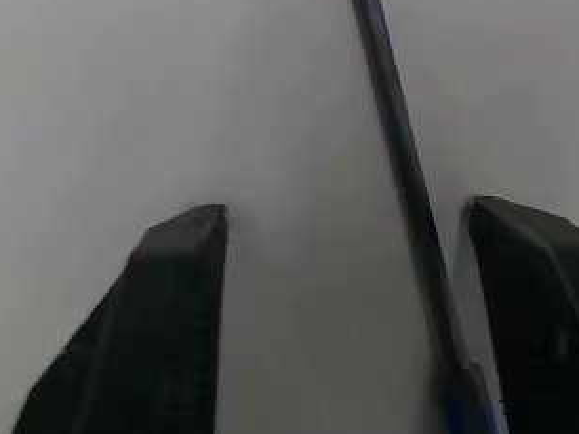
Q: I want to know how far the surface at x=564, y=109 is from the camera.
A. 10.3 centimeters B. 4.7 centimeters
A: A. 10.3 centimeters
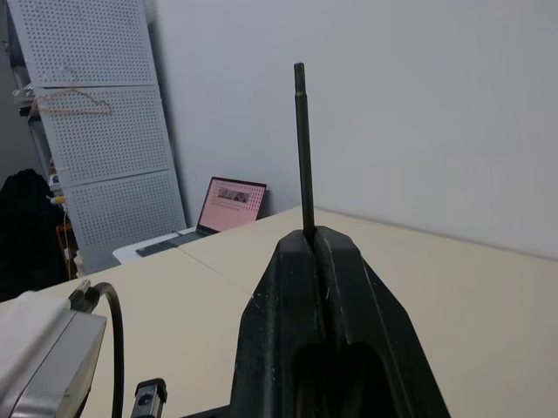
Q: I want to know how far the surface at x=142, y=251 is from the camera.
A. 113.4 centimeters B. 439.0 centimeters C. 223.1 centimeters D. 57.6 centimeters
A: A. 113.4 centimeters
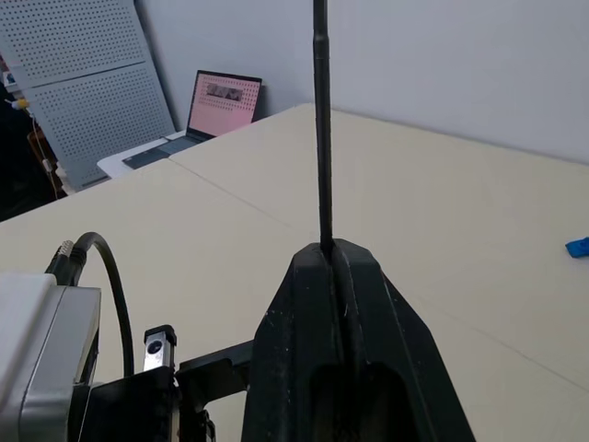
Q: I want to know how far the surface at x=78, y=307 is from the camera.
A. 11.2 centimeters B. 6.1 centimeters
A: A. 11.2 centimeters
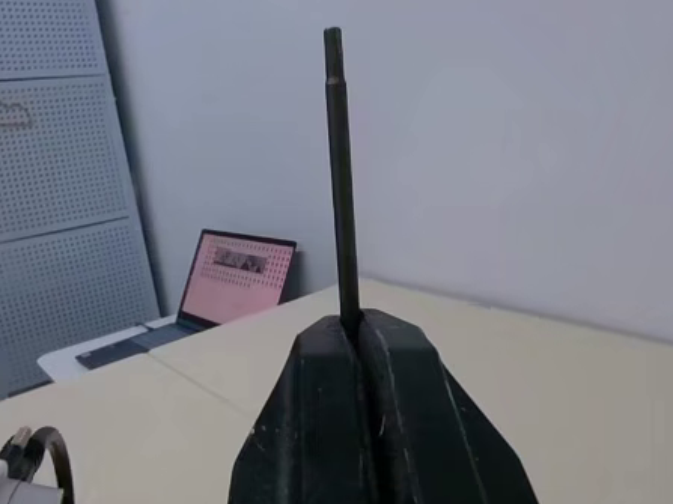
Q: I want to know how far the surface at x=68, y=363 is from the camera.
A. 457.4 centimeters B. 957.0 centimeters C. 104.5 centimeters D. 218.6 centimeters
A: C. 104.5 centimeters
